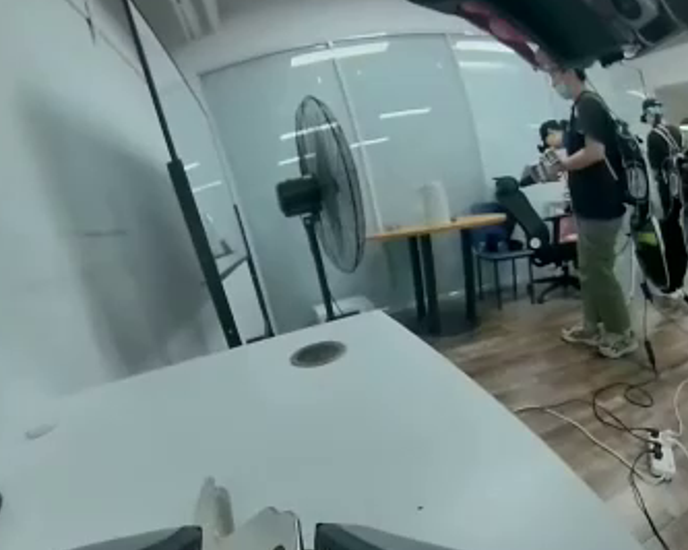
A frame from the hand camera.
Operator: Estimate the real-world distance between the desk @ 432,437 and the point at 391,261. I need it in metres. Roughly is fine.
Robot: 2.8 meters
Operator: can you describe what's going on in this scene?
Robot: it's an indoor workspace with a white table up front, a black standing fan behind it and frosted glass panels along the back. on the right, a few people wearing dark tops and backpack-like gear are standing on a wood-look floor, with cables and a power strip lying nearby.
Operator: Distance from the point at 277,120 to the point at 298,290 in metres? Roughly is fine.
Robot: 1.5 meters
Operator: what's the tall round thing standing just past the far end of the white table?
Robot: a black standing fan
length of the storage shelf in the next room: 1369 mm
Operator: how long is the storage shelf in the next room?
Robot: the storage shelf in the next room is 1369 mm long.
Operator: Could you check which is nearer to the camera, the desk @ 432,437 or the point at 114,160?
Robot: the desk @ 432,437
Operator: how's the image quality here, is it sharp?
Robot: it's a bit soft and hazy, with a washed-out greenish tint.
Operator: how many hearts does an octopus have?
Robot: an octopus has three hearts.
